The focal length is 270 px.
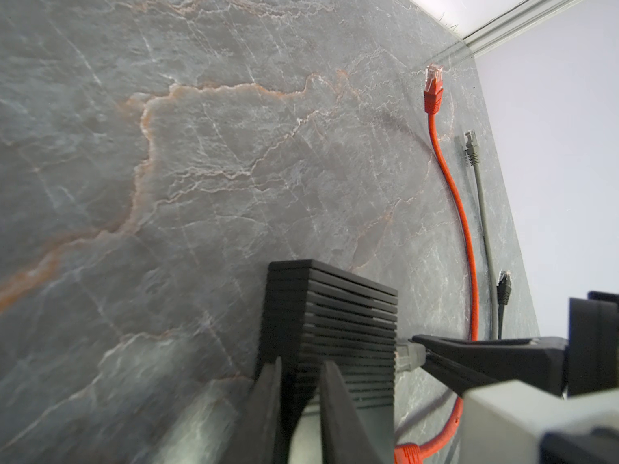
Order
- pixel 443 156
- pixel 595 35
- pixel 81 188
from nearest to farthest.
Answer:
pixel 81 188 < pixel 443 156 < pixel 595 35

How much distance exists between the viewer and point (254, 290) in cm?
11.8

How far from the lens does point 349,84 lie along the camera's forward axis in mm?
198

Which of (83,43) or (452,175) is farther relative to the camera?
(452,175)

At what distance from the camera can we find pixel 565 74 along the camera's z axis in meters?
0.51

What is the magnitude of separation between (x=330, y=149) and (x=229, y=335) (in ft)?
0.38

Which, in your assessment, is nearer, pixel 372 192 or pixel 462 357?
pixel 462 357

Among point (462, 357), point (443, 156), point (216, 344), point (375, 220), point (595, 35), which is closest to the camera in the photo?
point (216, 344)

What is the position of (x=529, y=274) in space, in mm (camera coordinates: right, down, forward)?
(461, 82, 603)

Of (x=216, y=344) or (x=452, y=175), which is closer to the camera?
(x=216, y=344)

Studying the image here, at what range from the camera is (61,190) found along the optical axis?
0.252 ft

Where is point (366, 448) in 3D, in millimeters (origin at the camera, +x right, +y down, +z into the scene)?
(13, 47, 66)

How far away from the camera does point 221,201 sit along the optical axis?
0.11m

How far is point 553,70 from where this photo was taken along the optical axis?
0.52m

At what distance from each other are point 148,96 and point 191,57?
0.092 ft

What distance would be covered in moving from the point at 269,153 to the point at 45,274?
0.10 m

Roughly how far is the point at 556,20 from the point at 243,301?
708 millimetres

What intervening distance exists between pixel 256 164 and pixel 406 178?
0.15 meters

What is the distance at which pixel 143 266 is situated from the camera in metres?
0.09

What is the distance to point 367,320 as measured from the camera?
0.414ft

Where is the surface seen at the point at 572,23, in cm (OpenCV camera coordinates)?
(45.2, -33.7, 48.7)

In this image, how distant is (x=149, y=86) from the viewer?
0.10 m

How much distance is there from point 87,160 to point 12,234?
0.03 m
